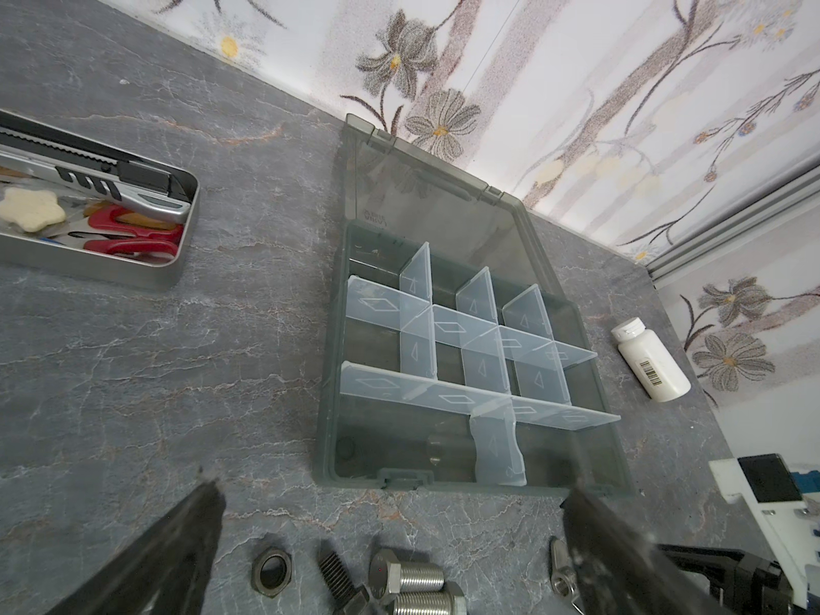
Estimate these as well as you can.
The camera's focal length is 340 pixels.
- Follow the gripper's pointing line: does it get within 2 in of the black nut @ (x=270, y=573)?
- No
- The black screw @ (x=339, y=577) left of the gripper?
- Yes
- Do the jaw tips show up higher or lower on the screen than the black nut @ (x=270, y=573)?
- Higher
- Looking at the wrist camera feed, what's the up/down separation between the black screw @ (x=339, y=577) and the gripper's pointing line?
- Down by 5.6 in
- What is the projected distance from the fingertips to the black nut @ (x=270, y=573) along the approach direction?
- ~1.9 in
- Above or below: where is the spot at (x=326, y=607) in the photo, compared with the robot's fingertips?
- Below
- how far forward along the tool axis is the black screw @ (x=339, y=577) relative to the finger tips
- ~2.1 in
